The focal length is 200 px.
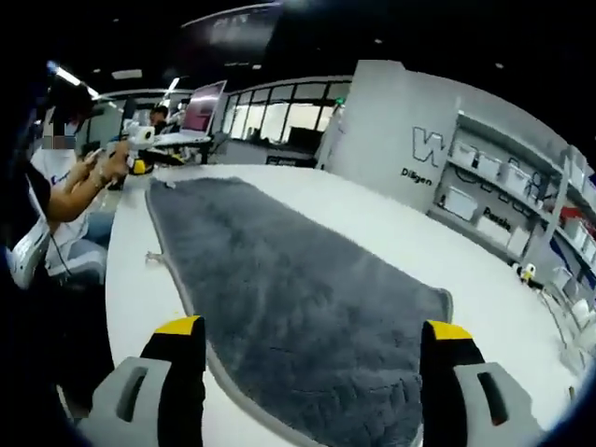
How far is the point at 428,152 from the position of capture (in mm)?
2111

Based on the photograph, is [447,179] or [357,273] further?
[447,179]

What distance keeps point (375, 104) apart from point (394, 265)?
114.56 inches

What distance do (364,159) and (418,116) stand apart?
3.521ft

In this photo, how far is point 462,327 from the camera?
0.667 ft

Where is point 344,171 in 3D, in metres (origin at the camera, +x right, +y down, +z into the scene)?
(0.702, -0.810, 2.918)

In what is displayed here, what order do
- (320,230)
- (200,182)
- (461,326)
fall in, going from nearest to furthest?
(461,326)
(320,230)
(200,182)

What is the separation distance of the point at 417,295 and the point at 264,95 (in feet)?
20.008

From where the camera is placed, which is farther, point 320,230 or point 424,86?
point 424,86

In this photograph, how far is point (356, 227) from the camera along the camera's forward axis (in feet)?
1.611

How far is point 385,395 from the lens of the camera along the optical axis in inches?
4.29

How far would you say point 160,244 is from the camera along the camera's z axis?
251 mm

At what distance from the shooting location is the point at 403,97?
211.6 cm

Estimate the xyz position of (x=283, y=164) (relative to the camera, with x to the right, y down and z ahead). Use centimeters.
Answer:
(-20.7, -82.4, 268.9)

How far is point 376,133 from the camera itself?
2503 mm

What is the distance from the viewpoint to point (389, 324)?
7.94 inches

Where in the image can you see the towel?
(289,289)

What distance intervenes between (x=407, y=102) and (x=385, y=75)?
572 mm
